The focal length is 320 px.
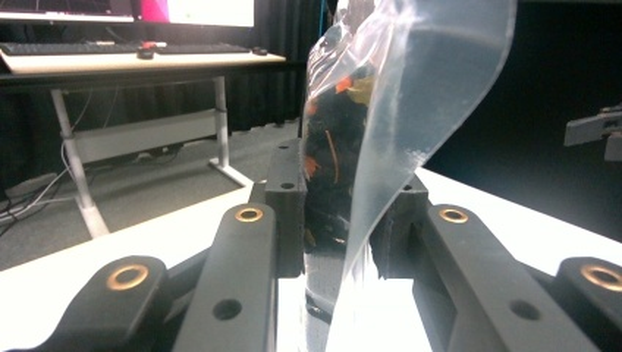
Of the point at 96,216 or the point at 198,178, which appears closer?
the point at 96,216

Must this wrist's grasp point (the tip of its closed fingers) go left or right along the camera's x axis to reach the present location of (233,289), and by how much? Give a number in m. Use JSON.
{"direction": "left", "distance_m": 0.018}

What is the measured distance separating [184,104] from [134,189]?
2.194 ft

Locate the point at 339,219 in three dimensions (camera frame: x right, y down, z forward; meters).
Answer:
(0.008, 0.012, 0.088)

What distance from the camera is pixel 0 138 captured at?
61.80 inches

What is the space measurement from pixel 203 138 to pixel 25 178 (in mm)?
1099

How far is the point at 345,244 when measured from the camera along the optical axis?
87 mm

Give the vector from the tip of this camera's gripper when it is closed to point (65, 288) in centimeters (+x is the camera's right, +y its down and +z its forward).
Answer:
(-26.3, 12.2, 22.4)

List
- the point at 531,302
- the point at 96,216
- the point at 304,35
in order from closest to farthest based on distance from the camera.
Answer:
the point at 531,302 < the point at 96,216 < the point at 304,35

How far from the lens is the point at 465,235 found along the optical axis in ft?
0.227

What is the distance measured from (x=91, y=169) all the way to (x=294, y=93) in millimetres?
1653

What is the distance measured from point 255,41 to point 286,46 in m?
0.296

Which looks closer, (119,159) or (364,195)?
(364,195)

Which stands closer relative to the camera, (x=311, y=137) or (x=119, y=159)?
(x=311, y=137)

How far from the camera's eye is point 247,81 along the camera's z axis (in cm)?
247.7

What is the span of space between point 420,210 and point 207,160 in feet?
7.355

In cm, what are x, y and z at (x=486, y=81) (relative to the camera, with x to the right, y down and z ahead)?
(3.4, -1.8, 6.1)

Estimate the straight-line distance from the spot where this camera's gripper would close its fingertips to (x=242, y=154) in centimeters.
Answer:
223.5

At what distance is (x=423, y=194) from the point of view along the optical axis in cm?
8.1

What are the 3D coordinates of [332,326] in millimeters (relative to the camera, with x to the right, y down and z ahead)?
(6, 44, 93)

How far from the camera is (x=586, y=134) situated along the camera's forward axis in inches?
13.40

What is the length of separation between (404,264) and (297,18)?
109.28 inches

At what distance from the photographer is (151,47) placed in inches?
55.23

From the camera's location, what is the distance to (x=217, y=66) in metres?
1.179

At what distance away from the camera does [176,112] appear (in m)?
2.109

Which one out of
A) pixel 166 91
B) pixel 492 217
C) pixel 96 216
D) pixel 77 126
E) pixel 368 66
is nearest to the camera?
pixel 368 66

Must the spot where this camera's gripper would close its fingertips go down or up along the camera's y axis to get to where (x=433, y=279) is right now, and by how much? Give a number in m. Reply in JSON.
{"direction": "down", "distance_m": 0.029}
